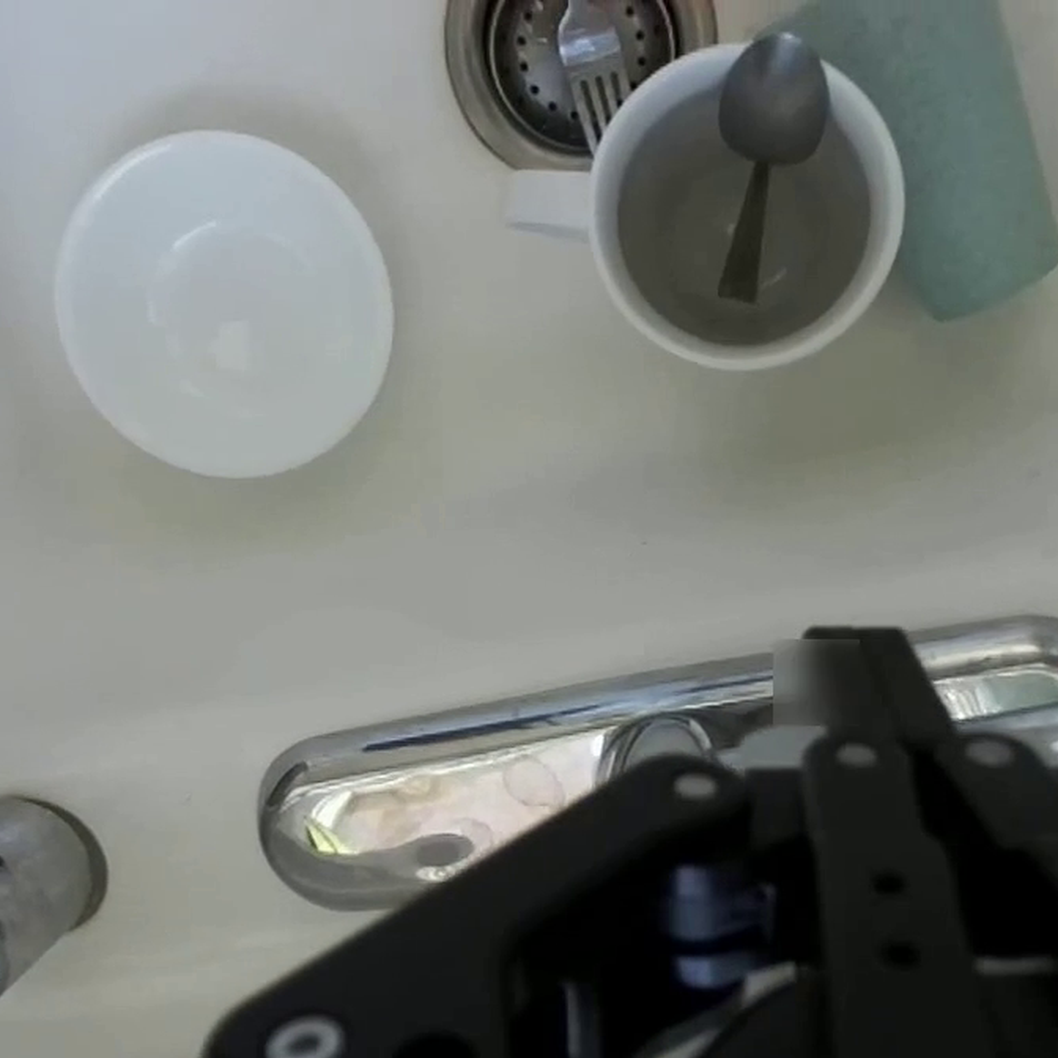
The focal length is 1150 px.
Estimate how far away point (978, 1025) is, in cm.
7.8
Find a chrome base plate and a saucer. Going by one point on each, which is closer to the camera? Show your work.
Chrome base plate: pixel (518, 789), depth ≈ 33.8 cm
Saucer: pixel (224, 304), depth ≈ 48.7 cm
Comparison: 33.8 < 48.7
Answer: chrome base plate
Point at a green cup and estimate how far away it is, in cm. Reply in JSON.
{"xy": [950, 158], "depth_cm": 42.3}
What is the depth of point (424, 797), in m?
0.34
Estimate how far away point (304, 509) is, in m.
0.51
